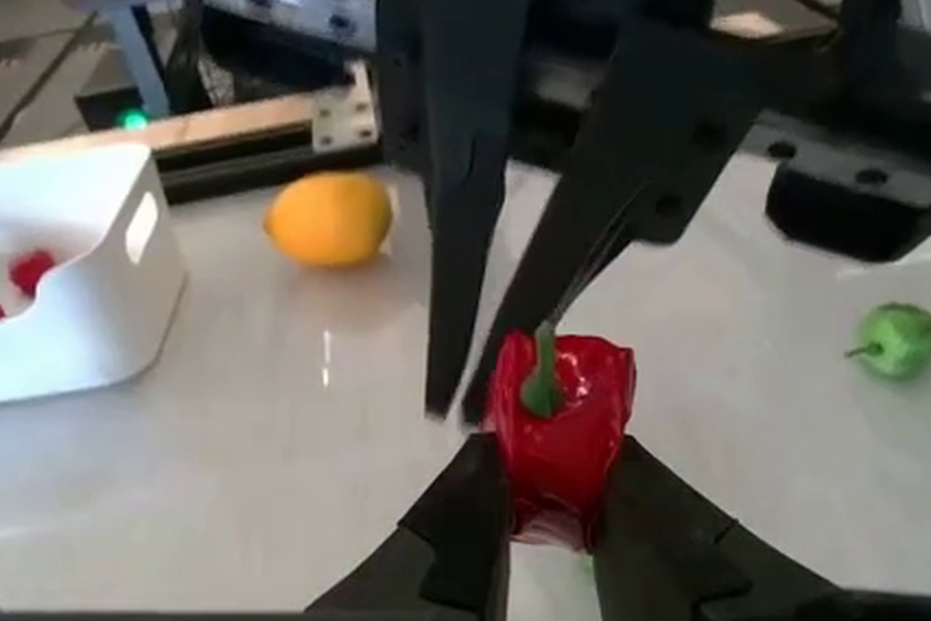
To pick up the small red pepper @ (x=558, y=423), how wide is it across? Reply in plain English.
Approximately 1.8 centimeters.
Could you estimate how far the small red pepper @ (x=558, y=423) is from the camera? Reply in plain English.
It's 9.6 centimeters away.
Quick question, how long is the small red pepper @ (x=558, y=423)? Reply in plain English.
Around 2.9 centimeters long.
